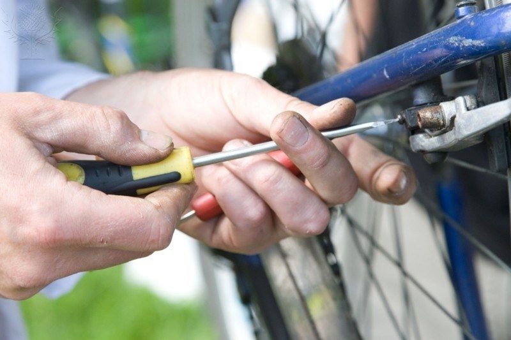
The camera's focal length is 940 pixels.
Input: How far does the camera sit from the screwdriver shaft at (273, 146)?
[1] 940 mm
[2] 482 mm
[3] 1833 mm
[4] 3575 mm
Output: 2
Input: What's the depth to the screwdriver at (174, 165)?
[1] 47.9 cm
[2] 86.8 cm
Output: 1
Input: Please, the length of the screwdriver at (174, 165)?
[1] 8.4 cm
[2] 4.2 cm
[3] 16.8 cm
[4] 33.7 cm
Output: 3
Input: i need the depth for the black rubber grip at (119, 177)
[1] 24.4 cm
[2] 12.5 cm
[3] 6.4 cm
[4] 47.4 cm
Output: 4
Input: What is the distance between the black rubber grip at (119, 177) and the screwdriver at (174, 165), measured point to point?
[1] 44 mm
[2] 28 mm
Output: 2
